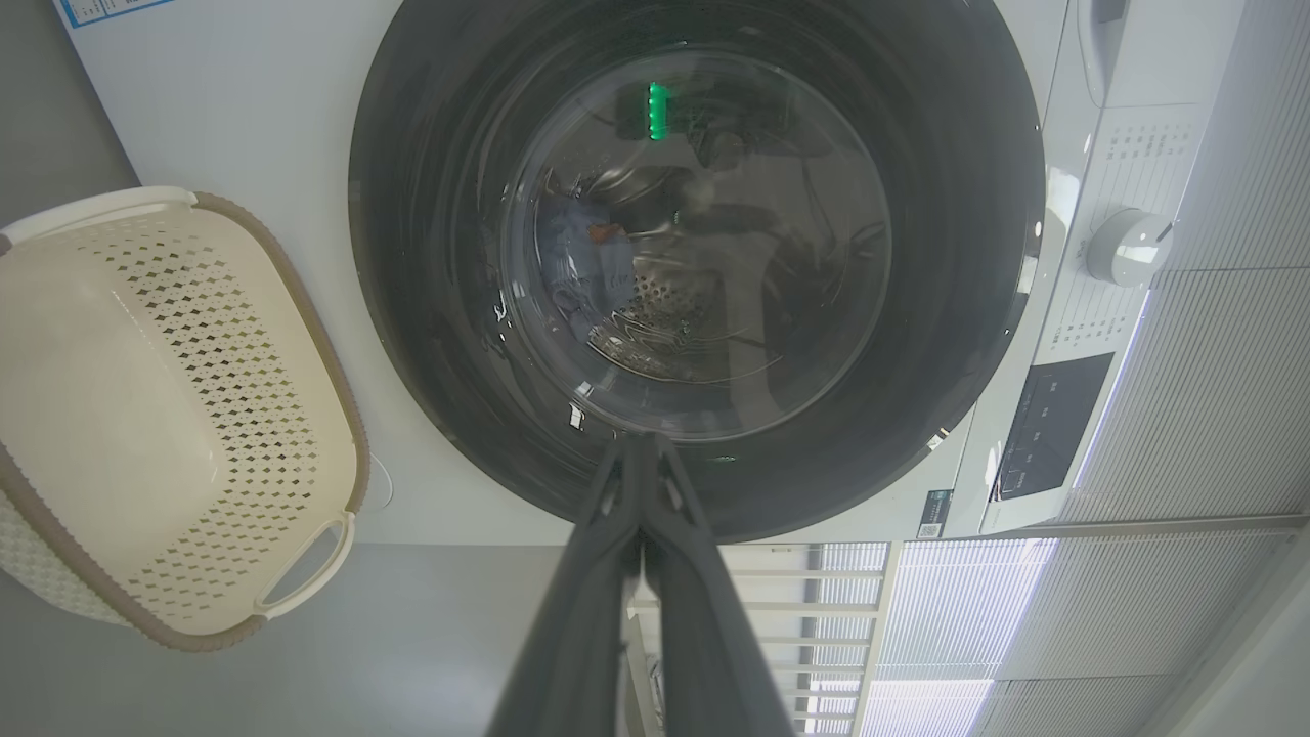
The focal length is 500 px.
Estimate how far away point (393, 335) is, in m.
0.37
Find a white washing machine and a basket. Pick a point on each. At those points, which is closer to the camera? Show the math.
White washing machine: at (229, 78), depth ~ 33.2 cm
Basket: at (184, 451), depth ~ 42.1 cm
Depths: 33.2 < 42.1
Answer: white washing machine
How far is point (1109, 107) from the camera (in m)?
0.30
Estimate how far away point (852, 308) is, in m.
0.37
